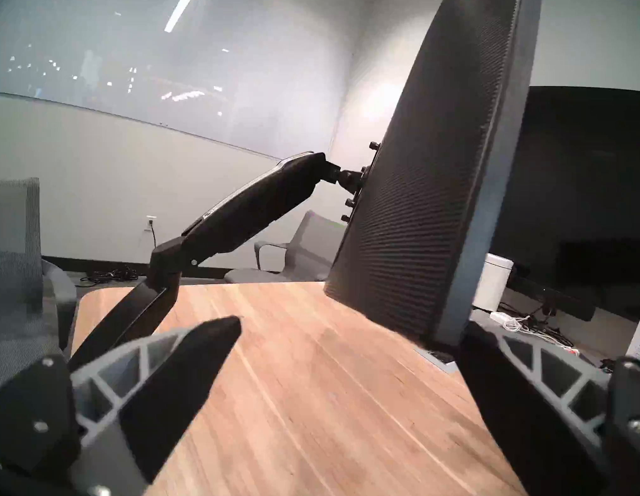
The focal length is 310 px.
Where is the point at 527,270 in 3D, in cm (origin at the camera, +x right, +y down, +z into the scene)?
(99.4, 11.4, 135.3)

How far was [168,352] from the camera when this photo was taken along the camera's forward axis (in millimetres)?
80

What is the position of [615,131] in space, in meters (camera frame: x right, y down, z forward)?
(1.282, -0.507, 1.046)

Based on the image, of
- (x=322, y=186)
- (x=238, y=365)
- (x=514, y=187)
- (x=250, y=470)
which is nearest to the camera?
(x=250, y=470)

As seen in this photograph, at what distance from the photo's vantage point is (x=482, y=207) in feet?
0.256

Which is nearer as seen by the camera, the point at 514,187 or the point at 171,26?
the point at 514,187

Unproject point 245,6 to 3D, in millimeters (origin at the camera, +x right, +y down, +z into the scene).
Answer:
(-612, -1919, 2198)

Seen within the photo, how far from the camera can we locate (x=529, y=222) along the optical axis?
1.361 metres

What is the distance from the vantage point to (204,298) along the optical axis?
834mm

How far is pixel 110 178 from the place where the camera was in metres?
2.118

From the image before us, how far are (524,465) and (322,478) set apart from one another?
1.406 ft

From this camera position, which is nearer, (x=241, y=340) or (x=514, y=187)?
(x=241, y=340)

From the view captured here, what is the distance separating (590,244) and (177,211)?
8.799 feet

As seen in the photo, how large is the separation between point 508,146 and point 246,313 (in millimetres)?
800

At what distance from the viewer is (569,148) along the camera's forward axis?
3.986 feet

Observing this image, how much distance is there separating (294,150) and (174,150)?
3.430ft

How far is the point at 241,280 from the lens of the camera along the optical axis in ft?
5.126

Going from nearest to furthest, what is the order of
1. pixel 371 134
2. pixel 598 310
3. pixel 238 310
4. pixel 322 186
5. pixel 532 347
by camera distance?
1. pixel 532 347
2. pixel 238 310
3. pixel 598 310
4. pixel 371 134
5. pixel 322 186

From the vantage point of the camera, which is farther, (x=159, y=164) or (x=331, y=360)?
(x=159, y=164)

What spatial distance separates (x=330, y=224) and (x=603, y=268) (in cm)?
141.5

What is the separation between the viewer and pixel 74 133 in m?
1.895

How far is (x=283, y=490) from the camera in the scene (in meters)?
0.364

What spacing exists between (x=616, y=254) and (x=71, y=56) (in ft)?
10.702
